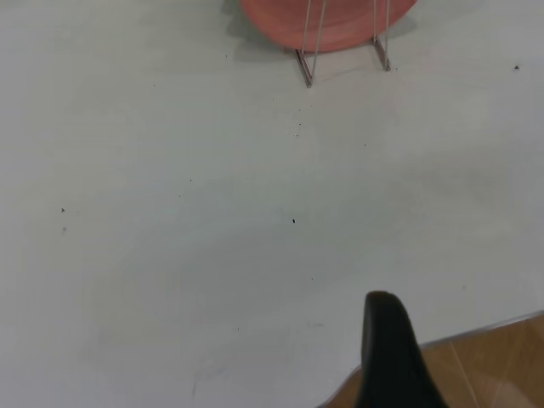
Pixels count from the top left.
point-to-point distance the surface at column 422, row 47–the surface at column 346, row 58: 8.2 cm
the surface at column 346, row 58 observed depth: 55.6 cm
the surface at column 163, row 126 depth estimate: 53.0 cm
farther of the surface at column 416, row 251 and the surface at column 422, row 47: the surface at column 422, row 47
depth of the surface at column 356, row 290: 44.6 cm
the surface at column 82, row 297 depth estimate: 45.5 cm
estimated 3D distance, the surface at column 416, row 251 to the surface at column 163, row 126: 27.6 cm
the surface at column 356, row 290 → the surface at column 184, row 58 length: 31.3 cm
